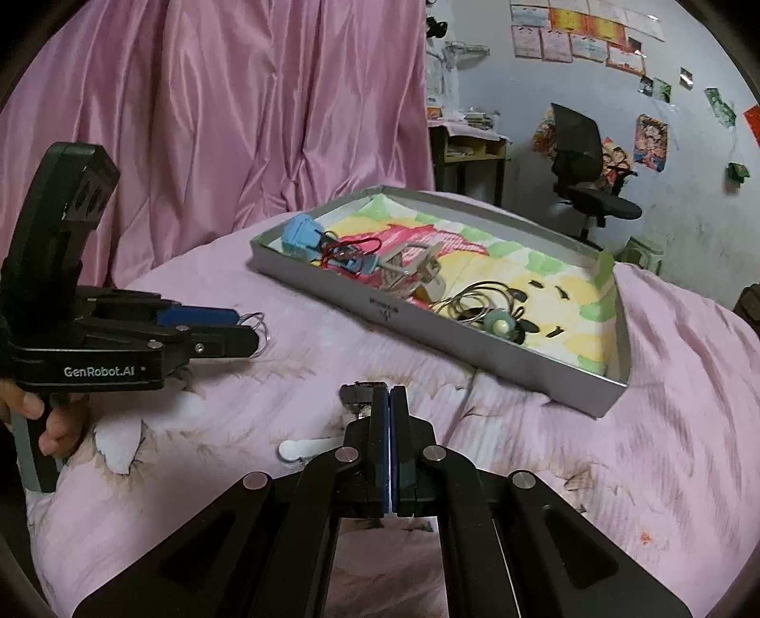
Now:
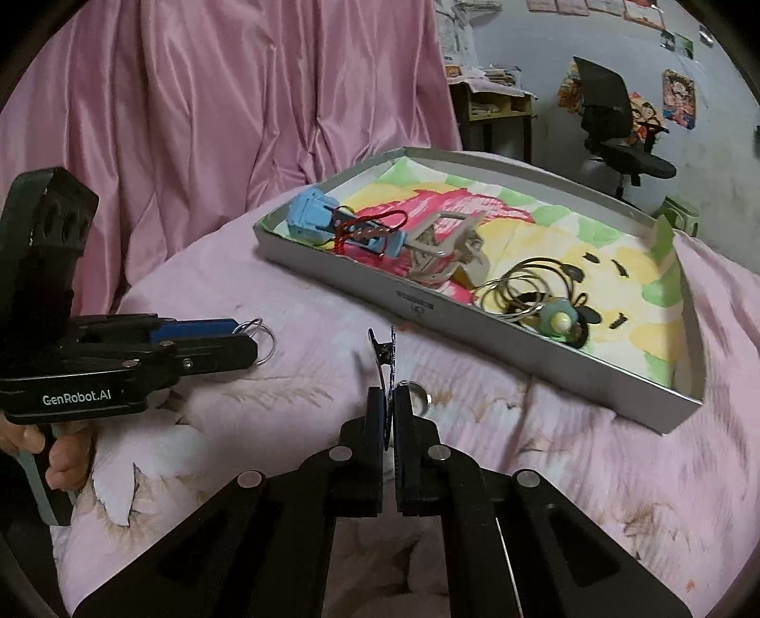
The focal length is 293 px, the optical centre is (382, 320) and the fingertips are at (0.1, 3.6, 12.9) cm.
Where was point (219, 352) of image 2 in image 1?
[226, 340]
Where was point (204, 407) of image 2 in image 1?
[207, 379]
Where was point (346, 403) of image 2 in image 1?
[327, 378]
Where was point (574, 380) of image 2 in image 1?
[512, 369]
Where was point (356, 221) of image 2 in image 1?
[339, 244]
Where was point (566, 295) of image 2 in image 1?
[507, 309]
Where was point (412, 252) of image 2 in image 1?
[382, 272]
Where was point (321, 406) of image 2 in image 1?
[307, 380]
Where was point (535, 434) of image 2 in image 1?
[476, 403]
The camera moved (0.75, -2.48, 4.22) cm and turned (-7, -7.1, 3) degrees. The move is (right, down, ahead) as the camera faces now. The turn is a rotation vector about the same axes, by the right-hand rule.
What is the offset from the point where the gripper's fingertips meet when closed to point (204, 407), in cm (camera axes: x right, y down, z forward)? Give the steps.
In image 1: (207, 379)
Lens distortion: large, but it has little effect on this depth
Without the rotation = (207, 379) rotated by (7, 7.1, -3) degrees = (258, 347)
Shift in y = 347 - 407 = -60 px
Pixels from centre = 347 - 320 = 27 px
Depth = (focal length × move down - pixels from centre × move ahead) / shift = (293 × (-2.48) - 27 × 4.22) / (-60) = (-726.64 - 113.94) / (-60) = -840.58 / (-60) = 14.0 cm
Right of the camera ≈ -10.2 cm
Down from the camera ≈ 5.0 cm
From the fingertips = (right, down, depth) - fingertips = (-10.2, 5.0, 14.0) - (0.1, 3.6, 12.9) = (-10.3, 1.4, 1.1) cm
Between the fingers? no
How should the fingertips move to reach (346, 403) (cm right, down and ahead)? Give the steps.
In image 1: (327, 378)
Lens distortion: small
Without the rotation = (327, 378) rotated by (7, 7.1, -3) degrees = (367, 343)
Shift in y = 343 - 403 = -60 px
Pixels from centre = 343 - 320 = 23 px
Depth = (focal length × move down - pixels from centre × move ahead) / shift = (293 × (-2.48) - 23 × 4.22) / (-60) = (-726.64 - 97.06) / (-60) = -823.7 / (-60) = 13.7 cm
Right of the camera = (x - centre x) × depth / focal length = (346 - 382) × 13.7 / 293 = -1.7 cm
Down from the camera = (y - centre y) × depth / focal length = (403 - 320) × 13.7 / 293 = 3.9 cm
From the fingertips = (right, down, depth) - fingertips = (-1.7, 3.9, 13.7) - (0.1, 3.6, 12.9) = (-1.8, 0.3, 0.8) cm
Between the fingers? maybe
